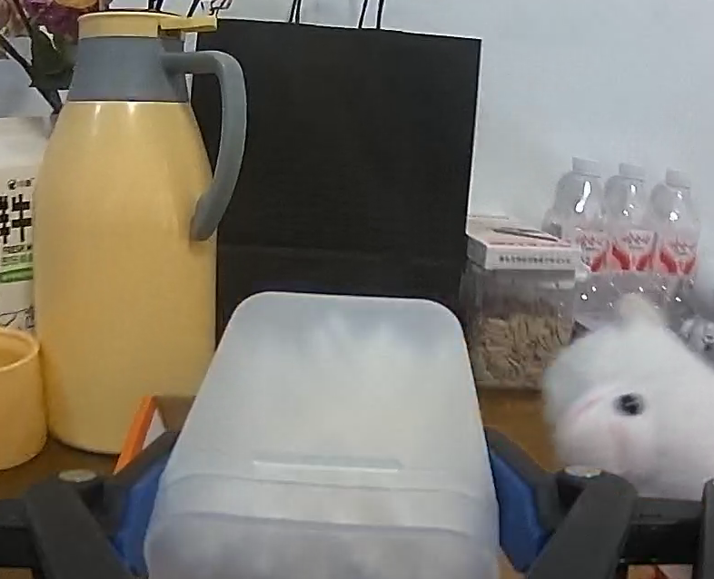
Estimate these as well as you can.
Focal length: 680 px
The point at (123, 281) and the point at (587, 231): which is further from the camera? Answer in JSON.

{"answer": "point at (587, 231)"}

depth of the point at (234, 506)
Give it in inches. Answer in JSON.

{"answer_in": 4.1}

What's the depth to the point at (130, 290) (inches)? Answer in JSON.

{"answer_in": 17.3}

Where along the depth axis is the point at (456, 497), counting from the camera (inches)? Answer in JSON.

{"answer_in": 4.4}

